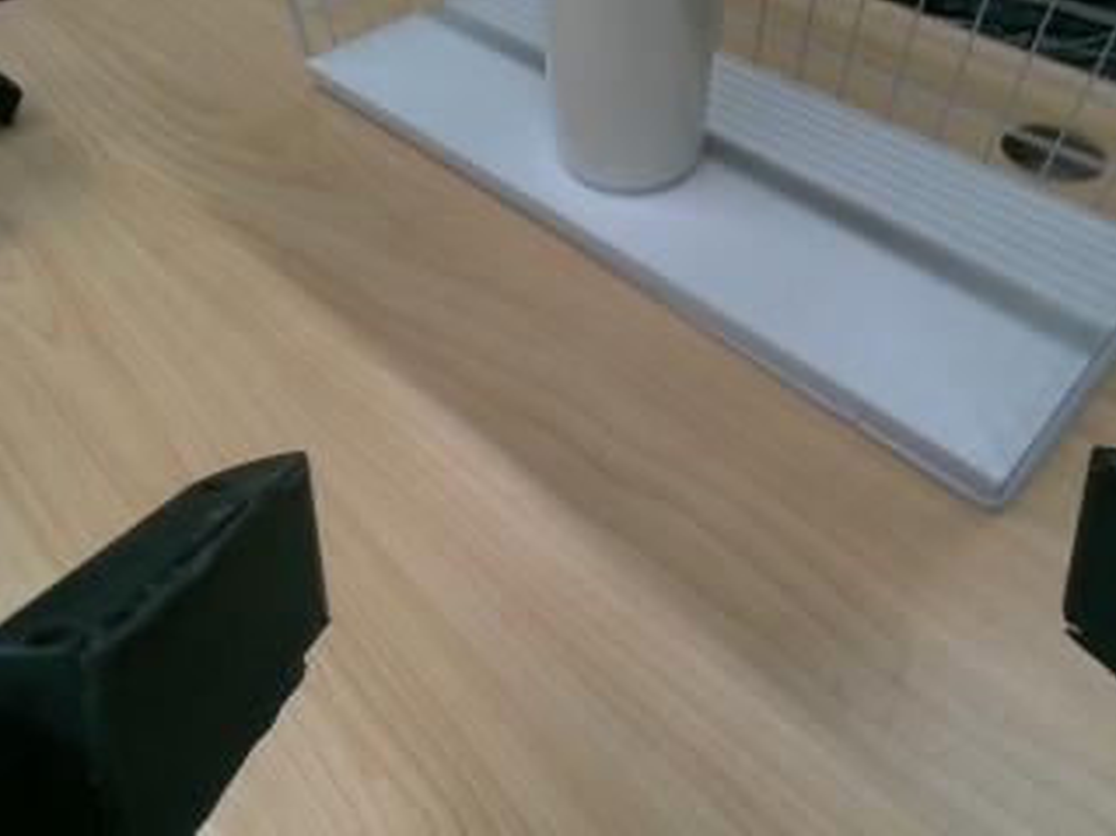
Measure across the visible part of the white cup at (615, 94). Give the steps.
Physical size ~ 6.1 cm
Endpoints: (554, 94), (708, 94)
Size in pixels = 708 - 554 = 154 px
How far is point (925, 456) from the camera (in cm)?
25.4
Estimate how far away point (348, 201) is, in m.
0.348
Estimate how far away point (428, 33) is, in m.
0.415
